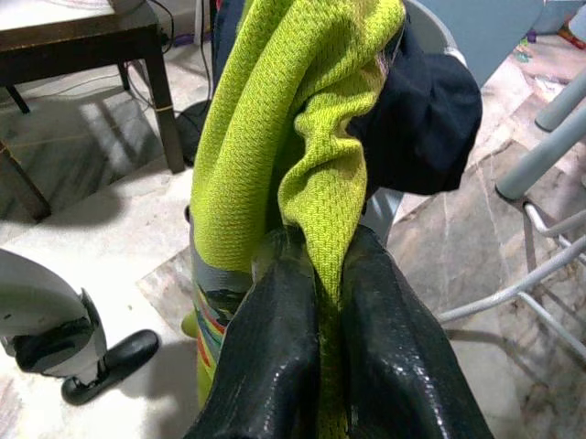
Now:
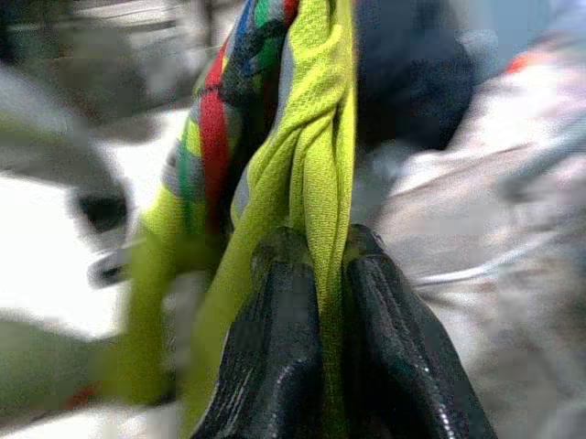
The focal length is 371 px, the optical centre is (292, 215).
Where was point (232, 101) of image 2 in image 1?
moved
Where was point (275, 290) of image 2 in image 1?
on the gripper
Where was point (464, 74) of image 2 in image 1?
[459, 100]
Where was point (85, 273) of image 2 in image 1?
[58, 392]
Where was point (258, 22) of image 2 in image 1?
moved
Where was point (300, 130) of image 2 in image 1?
moved
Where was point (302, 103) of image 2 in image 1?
moved
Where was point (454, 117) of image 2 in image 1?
[458, 151]
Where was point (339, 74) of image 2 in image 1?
moved
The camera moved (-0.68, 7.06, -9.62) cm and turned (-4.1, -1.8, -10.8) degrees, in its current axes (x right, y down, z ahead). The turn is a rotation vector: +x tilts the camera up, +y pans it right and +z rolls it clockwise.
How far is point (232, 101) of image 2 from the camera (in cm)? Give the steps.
In image 1: it moved, so can't triangulate
Depth ≈ 12.7 cm
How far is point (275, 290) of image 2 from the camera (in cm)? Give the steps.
In image 1: it moves with the camera, so can't triangulate
Depth ≈ 6.7 cm
